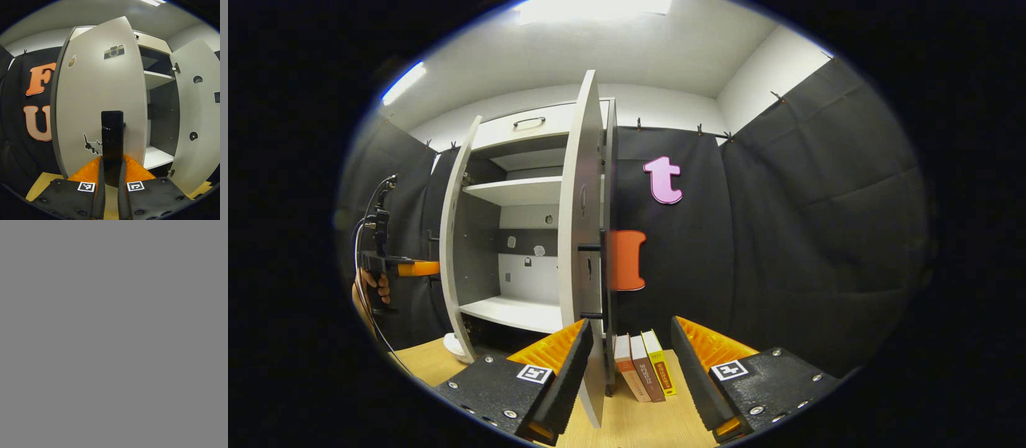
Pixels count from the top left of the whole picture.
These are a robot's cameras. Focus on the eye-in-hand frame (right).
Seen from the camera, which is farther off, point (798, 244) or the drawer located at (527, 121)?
Looks like point (798, 244).

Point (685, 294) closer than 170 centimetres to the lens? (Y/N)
Y

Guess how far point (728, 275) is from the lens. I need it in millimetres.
923 millimetres.

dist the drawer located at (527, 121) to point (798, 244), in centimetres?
The distance is about 115.8 centimetres.

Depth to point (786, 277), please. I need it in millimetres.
I'd say 630 millimetres.

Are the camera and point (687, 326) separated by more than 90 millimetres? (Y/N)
Y

